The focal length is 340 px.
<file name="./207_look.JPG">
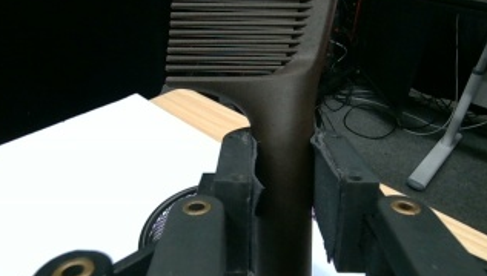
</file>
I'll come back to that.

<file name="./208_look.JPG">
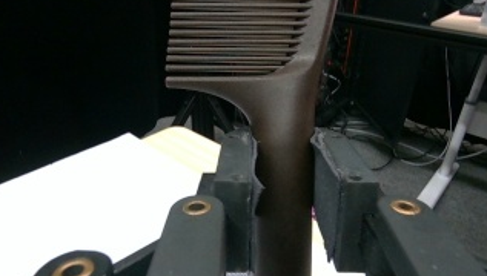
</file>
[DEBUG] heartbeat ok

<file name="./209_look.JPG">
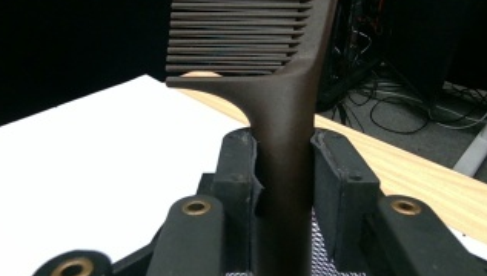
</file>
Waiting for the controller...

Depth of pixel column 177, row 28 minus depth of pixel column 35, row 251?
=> Something like -14.2 cm.
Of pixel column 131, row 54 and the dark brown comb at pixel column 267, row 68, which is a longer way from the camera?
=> Farther: pixel column 131, row 54
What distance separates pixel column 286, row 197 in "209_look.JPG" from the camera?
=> Around 8.7 cm.
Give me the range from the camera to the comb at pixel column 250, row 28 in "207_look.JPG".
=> Maybe 8.5 cm.
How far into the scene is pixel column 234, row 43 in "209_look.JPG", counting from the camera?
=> Pixel column 234, row 43 in "209_look.JPG" sits about 8.6 cm away.
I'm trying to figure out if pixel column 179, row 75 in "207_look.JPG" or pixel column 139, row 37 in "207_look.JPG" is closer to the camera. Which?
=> Pixel column 179, row 75 in "207_look.JPG" is closest.
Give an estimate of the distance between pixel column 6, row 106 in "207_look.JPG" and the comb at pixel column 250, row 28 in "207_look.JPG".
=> Approximately 83.6 cm.
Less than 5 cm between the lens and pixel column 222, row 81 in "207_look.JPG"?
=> no
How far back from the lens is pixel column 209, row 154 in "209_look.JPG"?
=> 31.3 cm.
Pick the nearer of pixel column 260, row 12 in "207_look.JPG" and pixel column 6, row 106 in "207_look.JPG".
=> I'd say pixel column 260, row 12 in "207_look.JPG".
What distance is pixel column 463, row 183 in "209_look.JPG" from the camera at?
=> About 29.8 cm from the camera.
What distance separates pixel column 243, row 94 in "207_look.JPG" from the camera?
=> About 8.4 cm.
